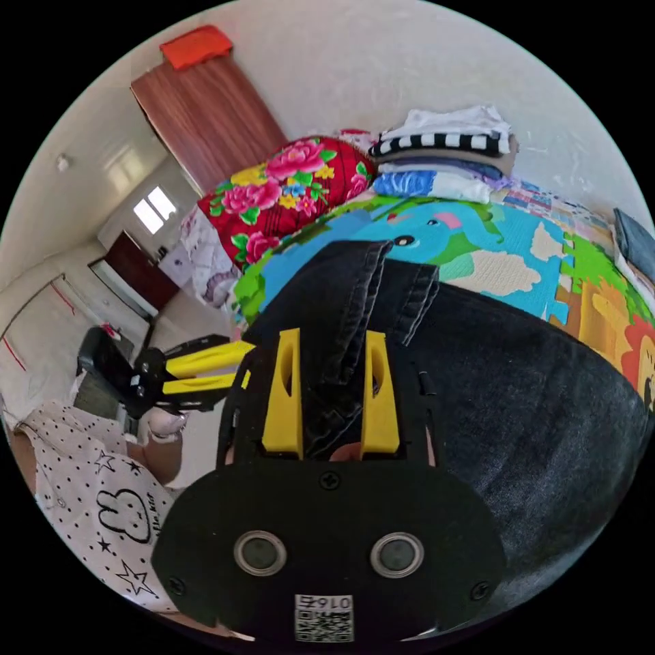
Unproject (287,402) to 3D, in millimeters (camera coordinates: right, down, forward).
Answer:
(-17, 28, 73)

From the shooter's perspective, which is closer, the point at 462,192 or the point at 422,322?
the point at 422,322

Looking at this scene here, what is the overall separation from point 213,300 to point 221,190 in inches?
22.15

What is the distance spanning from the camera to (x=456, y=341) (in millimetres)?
195

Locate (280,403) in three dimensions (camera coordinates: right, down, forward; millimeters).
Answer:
(-20, 28, 72)

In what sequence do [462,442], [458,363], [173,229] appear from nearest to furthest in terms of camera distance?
1. [462,442]
2. [458,363]
3. [173,229]

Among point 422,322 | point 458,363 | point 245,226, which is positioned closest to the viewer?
point 458,363

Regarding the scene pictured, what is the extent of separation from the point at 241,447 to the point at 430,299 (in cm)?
25.6

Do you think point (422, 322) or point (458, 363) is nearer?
point (458, 363)

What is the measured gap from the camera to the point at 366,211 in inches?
21.70

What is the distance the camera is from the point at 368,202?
1.960 feet

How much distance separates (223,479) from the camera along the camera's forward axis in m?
0.042

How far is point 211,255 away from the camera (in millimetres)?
547

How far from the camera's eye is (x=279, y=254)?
56.7 centimetres

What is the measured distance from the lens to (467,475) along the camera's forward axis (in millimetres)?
116

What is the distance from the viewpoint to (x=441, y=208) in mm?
409

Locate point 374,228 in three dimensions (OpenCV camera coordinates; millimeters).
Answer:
(117, -275, 455)

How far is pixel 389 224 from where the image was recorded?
1.454 ft

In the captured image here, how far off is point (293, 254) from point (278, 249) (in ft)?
0.338

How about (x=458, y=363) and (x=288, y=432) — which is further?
(x=458, y=363)

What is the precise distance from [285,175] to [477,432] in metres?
0.964

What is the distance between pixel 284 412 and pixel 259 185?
0.917 m

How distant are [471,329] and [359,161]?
83.6 cm
